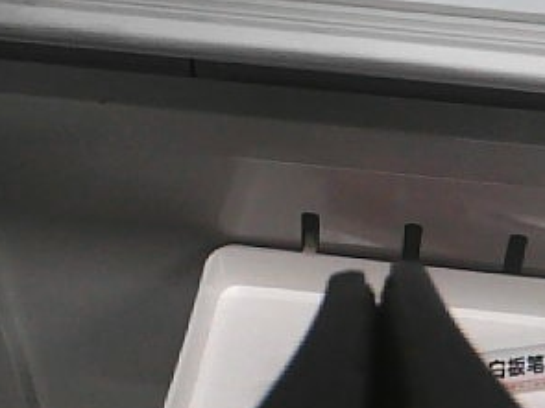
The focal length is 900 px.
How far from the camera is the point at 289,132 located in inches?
12.24

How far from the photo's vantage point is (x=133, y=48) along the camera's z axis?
25.0cm

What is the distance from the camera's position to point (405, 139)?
30.3cm

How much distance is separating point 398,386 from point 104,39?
0.592ft

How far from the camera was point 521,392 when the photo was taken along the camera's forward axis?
34.0 centimetres

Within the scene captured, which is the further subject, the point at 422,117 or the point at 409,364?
the point at 422,117

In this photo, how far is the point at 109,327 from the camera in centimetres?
42.5

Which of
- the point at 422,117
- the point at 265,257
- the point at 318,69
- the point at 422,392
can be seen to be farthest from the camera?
the point at 265,257

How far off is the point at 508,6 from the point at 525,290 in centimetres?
15.5

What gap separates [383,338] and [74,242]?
303mm

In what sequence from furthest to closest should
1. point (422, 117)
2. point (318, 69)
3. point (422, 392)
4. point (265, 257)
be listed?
point (265, 257) → point (422, 117) → point (318, 69) → point (422, 392)

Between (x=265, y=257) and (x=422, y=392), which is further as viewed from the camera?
(x=265, y=257)

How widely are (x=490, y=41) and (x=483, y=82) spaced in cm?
1.1

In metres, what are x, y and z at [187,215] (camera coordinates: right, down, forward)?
(-0.033, 0.004, 0.363)

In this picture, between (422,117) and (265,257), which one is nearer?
(422,117)

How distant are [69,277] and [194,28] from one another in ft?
0.615

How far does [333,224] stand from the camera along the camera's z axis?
1.168ft

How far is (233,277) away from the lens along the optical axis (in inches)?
14.61

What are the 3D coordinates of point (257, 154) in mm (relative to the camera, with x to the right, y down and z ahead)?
(-5, -18, 325)

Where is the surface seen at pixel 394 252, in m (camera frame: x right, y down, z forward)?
(0.049, 0.019, 0.363)

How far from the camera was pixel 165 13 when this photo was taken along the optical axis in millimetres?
247

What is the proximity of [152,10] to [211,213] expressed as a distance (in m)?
0.126

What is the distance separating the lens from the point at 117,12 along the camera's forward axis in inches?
9.81
